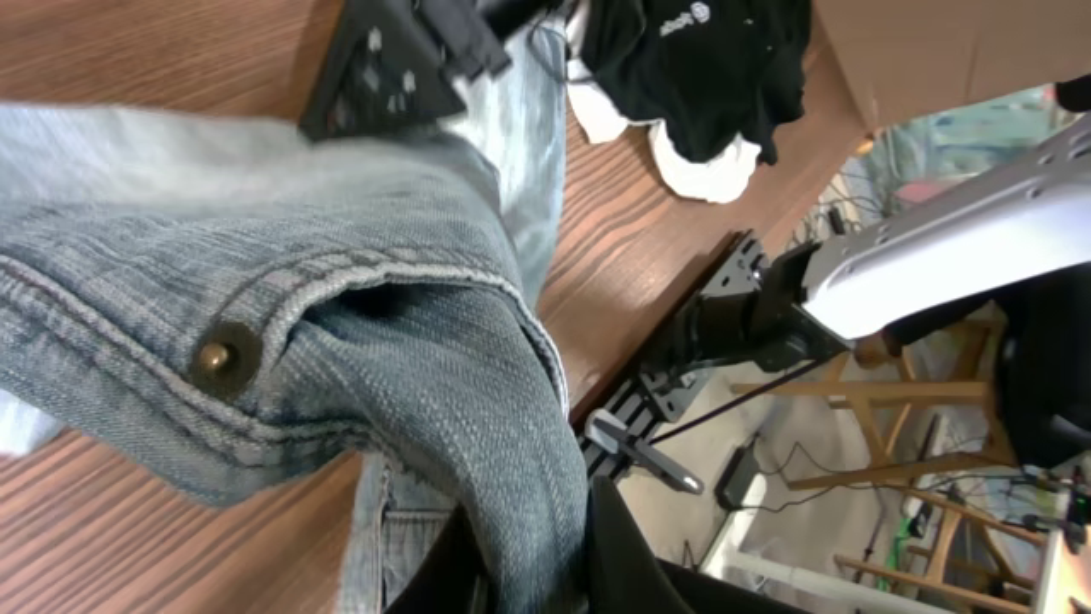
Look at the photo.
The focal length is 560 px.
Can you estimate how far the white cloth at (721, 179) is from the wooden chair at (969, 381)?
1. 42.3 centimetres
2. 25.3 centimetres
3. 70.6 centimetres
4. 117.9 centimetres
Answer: 4
